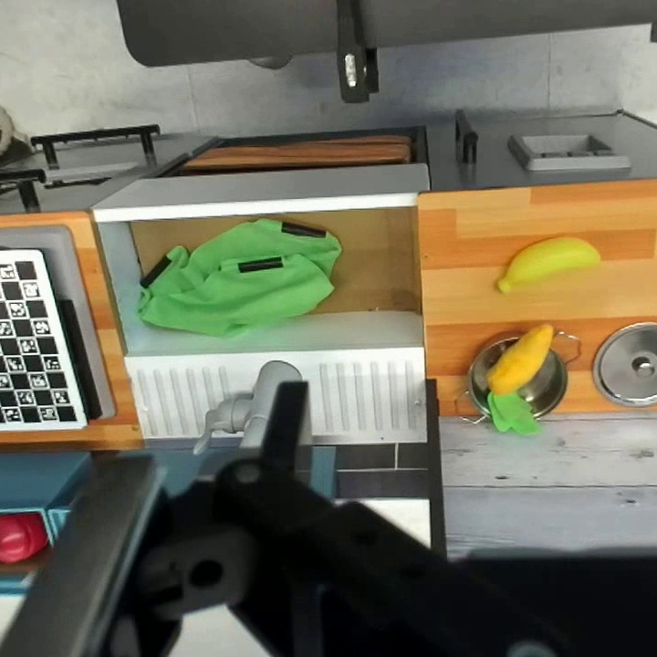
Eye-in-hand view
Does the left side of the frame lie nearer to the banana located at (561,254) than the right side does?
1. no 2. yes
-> 1.
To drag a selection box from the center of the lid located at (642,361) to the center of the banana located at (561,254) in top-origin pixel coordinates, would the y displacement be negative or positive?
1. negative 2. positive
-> 1.
